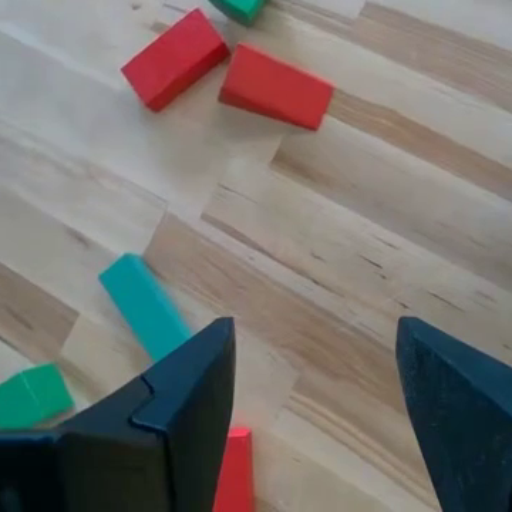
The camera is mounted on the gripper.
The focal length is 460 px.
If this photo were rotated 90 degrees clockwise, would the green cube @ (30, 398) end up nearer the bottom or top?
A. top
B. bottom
A. top
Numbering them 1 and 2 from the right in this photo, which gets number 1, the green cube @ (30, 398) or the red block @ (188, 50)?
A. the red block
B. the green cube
A. the red block
